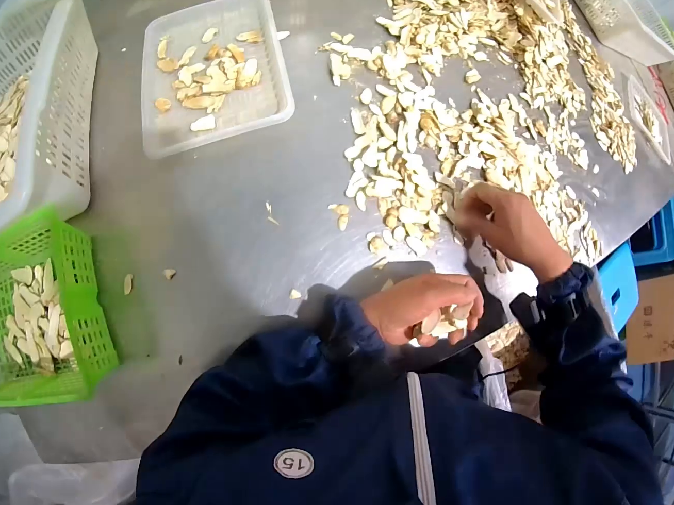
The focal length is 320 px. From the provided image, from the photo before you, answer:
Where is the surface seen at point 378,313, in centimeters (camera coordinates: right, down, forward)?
(4.3, 6.4, 33.0)

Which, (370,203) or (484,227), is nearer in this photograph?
(484,227)

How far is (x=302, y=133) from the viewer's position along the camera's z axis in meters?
0.40

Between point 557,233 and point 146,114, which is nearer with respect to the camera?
point 146,114

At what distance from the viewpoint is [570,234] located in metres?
0.45

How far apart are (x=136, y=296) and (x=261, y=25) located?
0.43 metres

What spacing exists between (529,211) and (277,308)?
1.058 feet

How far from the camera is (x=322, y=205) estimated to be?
0.39 metres

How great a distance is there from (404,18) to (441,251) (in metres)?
0.40

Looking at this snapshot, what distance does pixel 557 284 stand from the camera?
0.979 ft

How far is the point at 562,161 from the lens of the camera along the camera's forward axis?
0.46m

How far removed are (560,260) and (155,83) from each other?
0.58 metres

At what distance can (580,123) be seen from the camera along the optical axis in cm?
48.1

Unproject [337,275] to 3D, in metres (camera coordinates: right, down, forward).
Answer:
(0.000, 0.029, 0.389)

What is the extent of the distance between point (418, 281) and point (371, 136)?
203 mm

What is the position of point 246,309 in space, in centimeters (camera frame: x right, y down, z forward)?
(-11.0, 6.9, 37.2)

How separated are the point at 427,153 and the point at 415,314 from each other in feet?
0.76

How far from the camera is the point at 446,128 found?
42.2 centimetres

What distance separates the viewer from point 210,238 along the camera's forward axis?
375 mm

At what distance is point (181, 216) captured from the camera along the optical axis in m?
0.37

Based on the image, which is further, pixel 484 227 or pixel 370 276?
pixel 370 276
